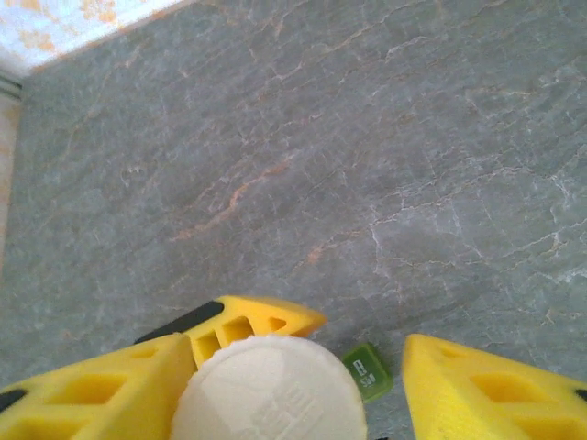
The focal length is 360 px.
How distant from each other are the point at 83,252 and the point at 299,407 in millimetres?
506

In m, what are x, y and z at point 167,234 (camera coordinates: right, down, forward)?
(-0.156, 0.021, 0.430)

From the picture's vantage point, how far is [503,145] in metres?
0.290

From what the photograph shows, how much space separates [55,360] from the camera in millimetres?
483

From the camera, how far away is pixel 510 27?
0.989 feet

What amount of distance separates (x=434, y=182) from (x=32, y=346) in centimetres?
57.7

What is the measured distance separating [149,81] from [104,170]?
0.139 m

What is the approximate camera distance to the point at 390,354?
0.303 metres

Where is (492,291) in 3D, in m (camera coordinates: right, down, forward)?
(0.152, 0.058, 0.279)

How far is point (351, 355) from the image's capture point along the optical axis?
0.294 metres

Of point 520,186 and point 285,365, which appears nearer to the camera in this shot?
point 285,365

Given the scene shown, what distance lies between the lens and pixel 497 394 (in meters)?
0.071

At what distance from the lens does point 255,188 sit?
0.386 meters

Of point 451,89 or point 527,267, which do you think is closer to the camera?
point 527,267

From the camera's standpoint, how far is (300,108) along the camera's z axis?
14.86 inches

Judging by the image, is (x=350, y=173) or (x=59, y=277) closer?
(x=350, y=173)

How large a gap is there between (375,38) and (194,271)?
1.020 ft

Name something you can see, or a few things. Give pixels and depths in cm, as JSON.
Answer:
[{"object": "ribbed white cap", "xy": [271, 390], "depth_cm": 8.0}]
